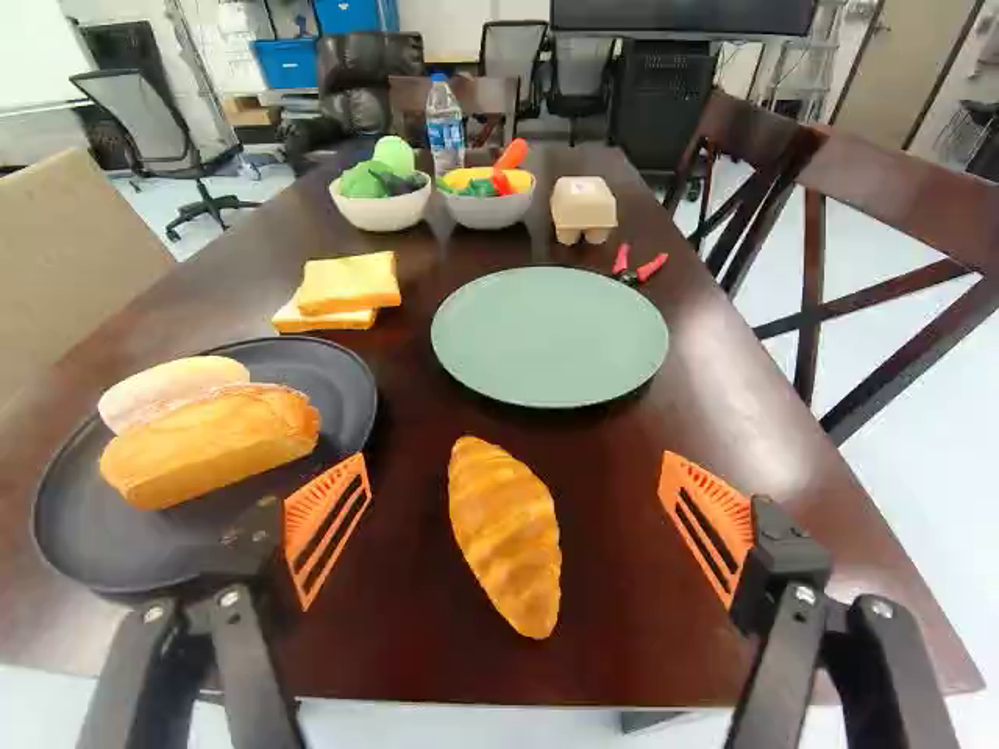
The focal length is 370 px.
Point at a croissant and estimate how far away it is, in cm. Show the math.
Pixel: (506, 539)
Opposite edges: (455, 538), (559, 538)
Size in the image = 559 - 455 = 104 px
Actual size: about 6.5 cm
Distance from the camera = focal length * actual size / size in the image = 370 * 6.5 / 104 = 23.1 cm
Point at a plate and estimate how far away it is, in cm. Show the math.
Pixel: (550, 334)
Opposite edges: (431, 337), (667, 337)
Size in the image = 667 - 431 = 236 px
Actual size: about 25.4 cm
Distance from the camera = focal length * actual size / size in the image = 370 * 25.4 / 236 = 39.8 cm
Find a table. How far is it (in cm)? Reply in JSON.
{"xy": [422, 663], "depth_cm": 21.0}
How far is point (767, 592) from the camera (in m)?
0.11
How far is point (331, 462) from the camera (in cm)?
30.2
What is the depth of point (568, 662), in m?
0.21
